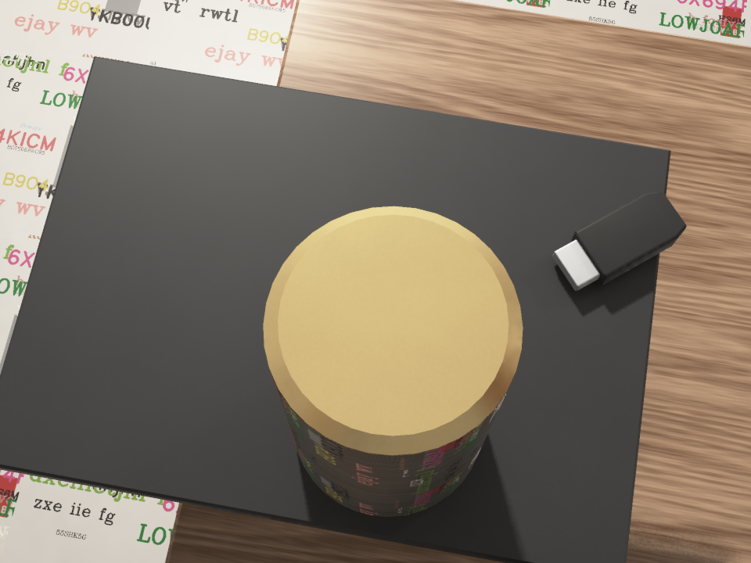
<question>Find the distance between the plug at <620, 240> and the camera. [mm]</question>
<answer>418mm</answer>
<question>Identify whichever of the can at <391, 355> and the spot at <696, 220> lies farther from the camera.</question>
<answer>The spot at <696, 220></answer>
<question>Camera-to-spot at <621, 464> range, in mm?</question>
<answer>402mm</answer>
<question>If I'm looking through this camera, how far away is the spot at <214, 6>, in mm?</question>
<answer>1400mm</answer>
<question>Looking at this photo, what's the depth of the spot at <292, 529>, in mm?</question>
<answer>524mm</answer>
